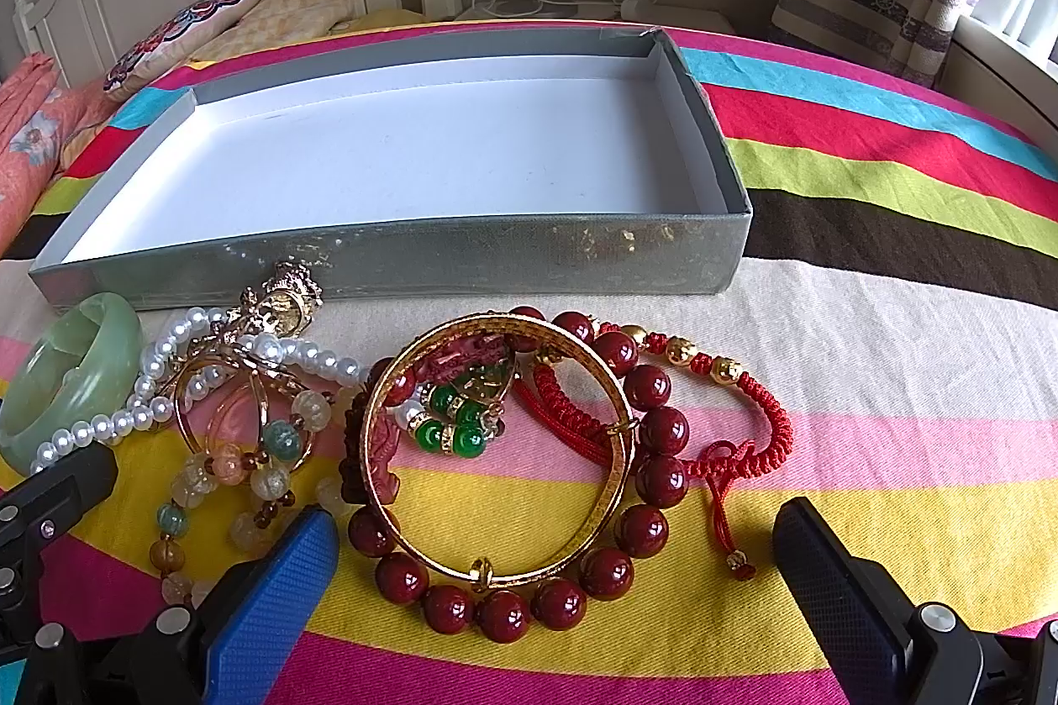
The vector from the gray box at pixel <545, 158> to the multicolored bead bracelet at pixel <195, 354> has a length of 149 mm.
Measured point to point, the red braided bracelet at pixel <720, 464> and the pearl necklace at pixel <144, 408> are 164 mm apart.
